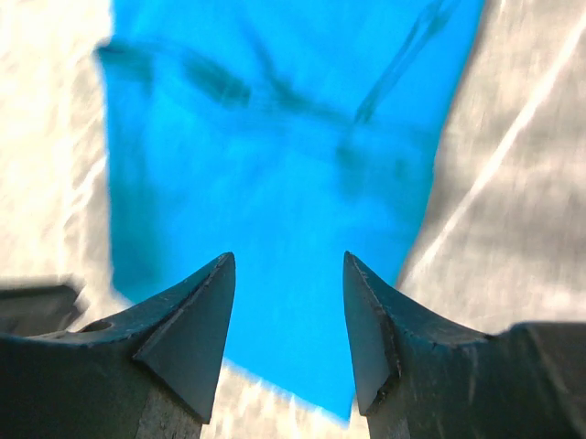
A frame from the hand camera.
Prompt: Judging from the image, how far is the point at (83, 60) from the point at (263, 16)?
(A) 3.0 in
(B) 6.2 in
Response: B

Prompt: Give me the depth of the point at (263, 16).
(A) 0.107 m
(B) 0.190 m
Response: B

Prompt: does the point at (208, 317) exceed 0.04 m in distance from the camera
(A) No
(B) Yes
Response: B

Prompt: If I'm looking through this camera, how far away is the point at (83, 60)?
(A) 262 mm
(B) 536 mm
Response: A

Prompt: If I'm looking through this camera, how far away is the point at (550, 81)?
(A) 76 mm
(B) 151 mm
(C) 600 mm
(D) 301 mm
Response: B

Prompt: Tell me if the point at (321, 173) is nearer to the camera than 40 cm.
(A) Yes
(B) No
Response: A

